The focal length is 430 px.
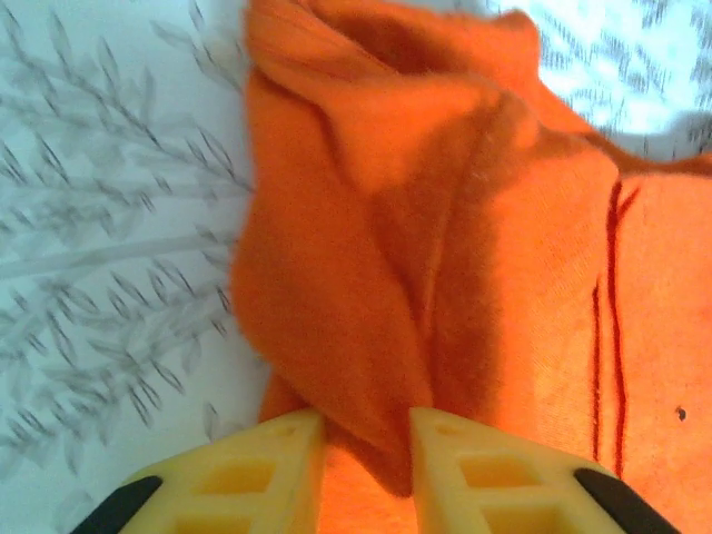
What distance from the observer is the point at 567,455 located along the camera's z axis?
6.8 centimetres

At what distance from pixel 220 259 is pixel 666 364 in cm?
12.8

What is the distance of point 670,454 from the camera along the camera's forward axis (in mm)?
128

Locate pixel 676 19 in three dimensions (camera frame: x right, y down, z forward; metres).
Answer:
(0.109, -0.086, 0.148)

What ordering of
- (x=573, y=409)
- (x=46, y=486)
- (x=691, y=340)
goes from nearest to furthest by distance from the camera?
(x=46, y=486)
(x=573, y=409)
(x=691, y=340)

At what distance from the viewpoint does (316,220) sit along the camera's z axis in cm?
8.7

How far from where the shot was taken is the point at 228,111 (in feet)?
0.302

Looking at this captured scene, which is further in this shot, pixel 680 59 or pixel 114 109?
pixel 680 59

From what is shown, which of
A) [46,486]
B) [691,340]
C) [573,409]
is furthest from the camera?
[691,340]

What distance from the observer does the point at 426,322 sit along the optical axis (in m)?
0.092

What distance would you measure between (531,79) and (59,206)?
110 millimetres

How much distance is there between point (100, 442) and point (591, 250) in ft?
0.377

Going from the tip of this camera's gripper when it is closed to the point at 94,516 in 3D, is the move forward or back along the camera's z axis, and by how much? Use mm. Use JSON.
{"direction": "back", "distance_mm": 39}

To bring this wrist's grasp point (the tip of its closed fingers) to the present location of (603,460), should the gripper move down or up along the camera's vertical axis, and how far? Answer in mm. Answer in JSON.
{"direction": "down", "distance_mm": 18}

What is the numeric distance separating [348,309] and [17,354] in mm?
61

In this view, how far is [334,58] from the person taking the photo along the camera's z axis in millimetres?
89

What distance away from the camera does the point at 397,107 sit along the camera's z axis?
8.7 cm

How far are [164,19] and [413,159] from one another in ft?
0.192

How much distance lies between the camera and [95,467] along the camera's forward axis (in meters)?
0.082

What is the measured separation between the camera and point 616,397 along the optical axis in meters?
0.118

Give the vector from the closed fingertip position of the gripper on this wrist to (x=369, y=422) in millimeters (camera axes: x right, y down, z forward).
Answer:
(0, -4, -8)

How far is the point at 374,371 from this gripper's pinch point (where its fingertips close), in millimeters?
15

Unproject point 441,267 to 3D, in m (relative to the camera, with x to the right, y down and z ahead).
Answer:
(0.017, 0.000, 0.092)

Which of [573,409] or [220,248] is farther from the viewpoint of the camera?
[573,409]

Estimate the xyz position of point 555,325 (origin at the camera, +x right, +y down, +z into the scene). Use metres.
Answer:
(0.047, 0.014, 0.103)
